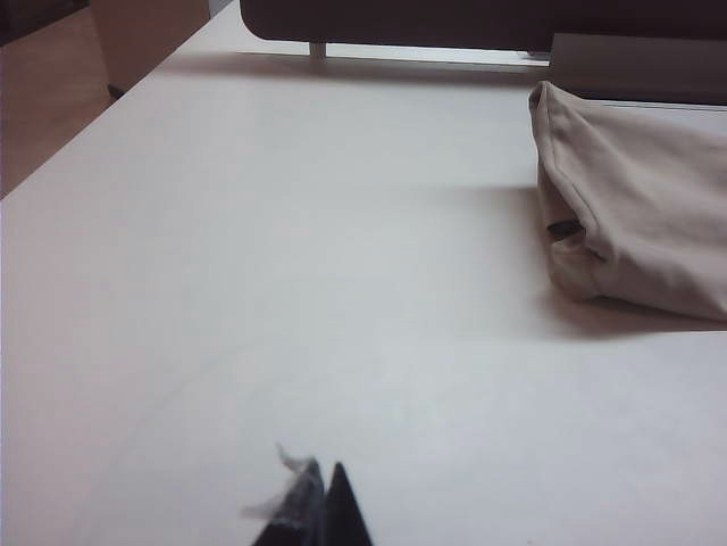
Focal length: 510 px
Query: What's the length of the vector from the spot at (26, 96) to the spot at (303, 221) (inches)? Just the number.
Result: 110.6
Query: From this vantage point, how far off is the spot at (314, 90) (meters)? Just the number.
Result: 0.630
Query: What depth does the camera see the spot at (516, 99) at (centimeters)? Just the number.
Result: 62.1
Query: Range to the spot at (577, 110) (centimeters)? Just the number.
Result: 40.2
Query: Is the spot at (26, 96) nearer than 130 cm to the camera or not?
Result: no
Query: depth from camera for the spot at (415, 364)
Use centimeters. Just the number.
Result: 27.9
